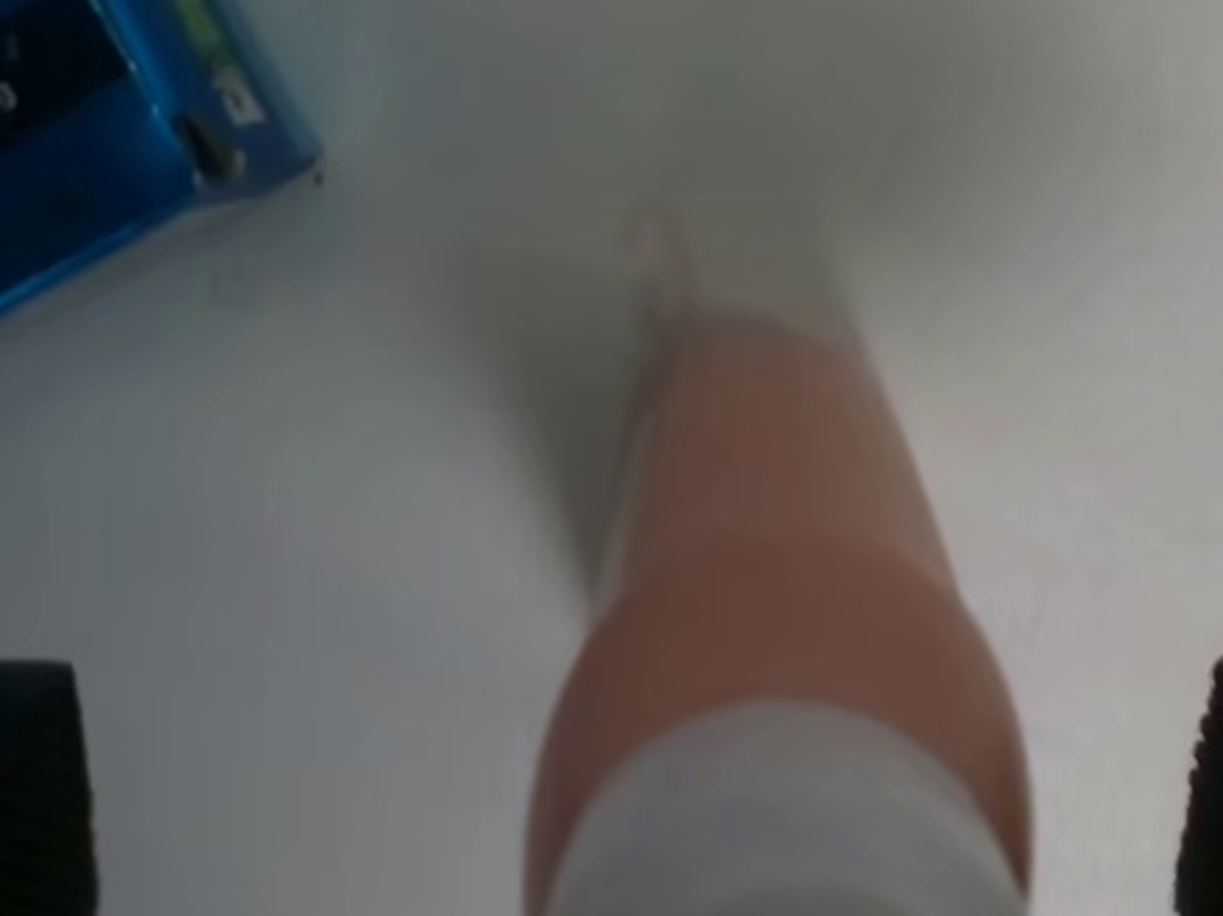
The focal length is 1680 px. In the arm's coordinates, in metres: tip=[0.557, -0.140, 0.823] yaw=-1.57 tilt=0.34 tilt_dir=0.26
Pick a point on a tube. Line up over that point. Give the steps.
Tube: at (784, 615)
Going straight down, the gripper lands at: (643, 787)
Error right in the picture ≈ 0.009 m
Error up in the picture ≈ 0.015 m
Picture right, in the arm's axes = (cos(yaw), sin(yaw)) = (cos(-1.57), sin(-1.57)) = (0.001, -1.000)
Picture up, in the arm's axes = (-sin(yaw), cos(yaw)) = (1.000, 0.001)
Move = error right × picture right + error up × picture up = 0.009 × (0.001, -1.000) + 0.015 × (1.000, 0.001) = (0.015, -0.009) m
Goal = tip + move = (0.557, -0.140) + (0.015, -0.009) = (0.572, -0.149) m
Distance to move = √(0.015² + (-0.009)²) = 0.017 m
Already lined up (within 0.02 m)? 0.017 < 0.02, so yes
